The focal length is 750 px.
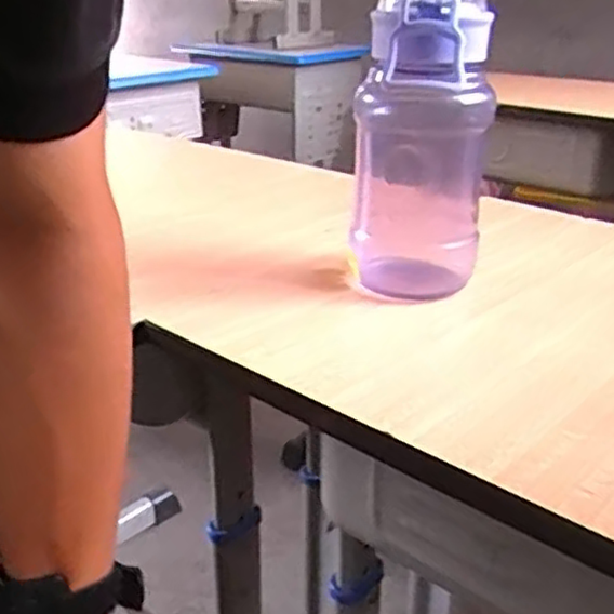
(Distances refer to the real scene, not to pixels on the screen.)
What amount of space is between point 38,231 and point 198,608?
1024 millimetres

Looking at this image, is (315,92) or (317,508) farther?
(315,92)

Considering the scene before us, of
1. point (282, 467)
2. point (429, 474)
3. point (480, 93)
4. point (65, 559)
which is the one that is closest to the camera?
point (65, 559)

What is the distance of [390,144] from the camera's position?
569mm

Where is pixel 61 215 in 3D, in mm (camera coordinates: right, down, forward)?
(-99, -37, 300)

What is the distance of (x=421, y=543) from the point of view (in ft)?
1.58

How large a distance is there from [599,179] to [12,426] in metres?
1.23

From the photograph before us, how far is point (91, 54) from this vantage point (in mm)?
282

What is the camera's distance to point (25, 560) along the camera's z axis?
33.3 centimetres

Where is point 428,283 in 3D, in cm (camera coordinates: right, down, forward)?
(9.3, -1.8, 57.3)

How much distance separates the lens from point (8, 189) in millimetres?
290

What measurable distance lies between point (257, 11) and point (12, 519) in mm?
2275

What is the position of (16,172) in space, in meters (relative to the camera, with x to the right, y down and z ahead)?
(-0.111, -0.052, 0.287)

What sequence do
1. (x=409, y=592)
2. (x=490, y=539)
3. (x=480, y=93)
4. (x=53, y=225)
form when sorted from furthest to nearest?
1. (x=409, y=592)
2. (x=480, y=93)
3. (x=490, y=539)
4. (x=53, y=225)

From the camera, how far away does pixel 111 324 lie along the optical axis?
32.5cm

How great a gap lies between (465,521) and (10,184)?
318 millimetres

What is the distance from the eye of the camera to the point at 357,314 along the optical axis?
1.748 feet

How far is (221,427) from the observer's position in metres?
0.72

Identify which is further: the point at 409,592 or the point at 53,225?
the point at 409,592

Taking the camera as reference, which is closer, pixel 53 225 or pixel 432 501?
pixel 53 225

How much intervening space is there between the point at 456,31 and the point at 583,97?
0.84 m

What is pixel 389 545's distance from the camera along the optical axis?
51.0 cm

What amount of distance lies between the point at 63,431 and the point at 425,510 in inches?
9.70
